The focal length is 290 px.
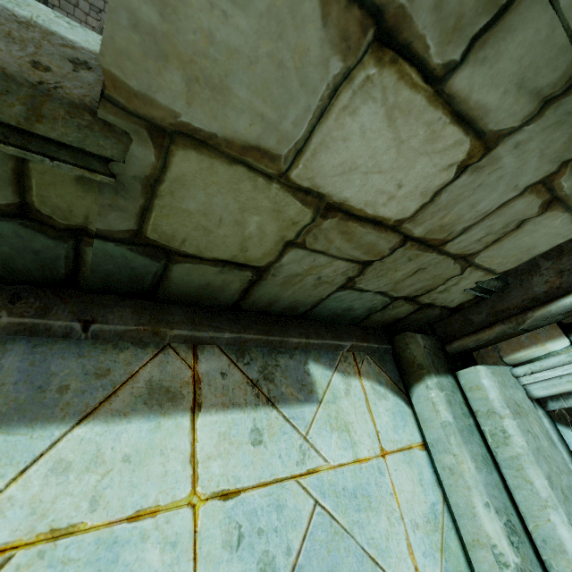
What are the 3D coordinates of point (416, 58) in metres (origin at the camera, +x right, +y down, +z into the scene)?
(0.28, -0.49, 0.62)

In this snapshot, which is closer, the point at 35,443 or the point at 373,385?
the point at 35,443

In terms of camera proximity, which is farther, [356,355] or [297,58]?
[356,355]

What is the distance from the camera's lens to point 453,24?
1.89 ft

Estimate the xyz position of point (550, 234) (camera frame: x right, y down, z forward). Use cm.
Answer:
(126, -24, 136)

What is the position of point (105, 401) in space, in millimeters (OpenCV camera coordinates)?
(-654, 418, 1033)

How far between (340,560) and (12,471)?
124cm

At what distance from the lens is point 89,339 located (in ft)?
3.63

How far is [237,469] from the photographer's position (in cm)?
115

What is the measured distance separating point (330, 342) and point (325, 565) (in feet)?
3.25

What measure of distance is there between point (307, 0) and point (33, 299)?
4.01 ft

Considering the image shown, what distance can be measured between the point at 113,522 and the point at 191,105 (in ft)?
3.95

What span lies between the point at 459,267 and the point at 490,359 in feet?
3.85

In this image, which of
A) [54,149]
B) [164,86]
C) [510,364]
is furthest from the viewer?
[510,364]

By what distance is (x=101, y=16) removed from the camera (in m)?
10.9

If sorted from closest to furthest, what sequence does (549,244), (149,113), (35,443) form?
(149,113) → (35,443) → (549,244)

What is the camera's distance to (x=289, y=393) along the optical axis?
4.81 feet

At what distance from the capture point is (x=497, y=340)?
2.07 m

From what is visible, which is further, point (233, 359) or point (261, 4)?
point (233, 359)

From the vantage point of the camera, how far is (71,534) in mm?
831

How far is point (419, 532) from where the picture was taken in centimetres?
146

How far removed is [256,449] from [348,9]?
1.43 metres

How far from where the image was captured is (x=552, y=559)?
4.70 ft
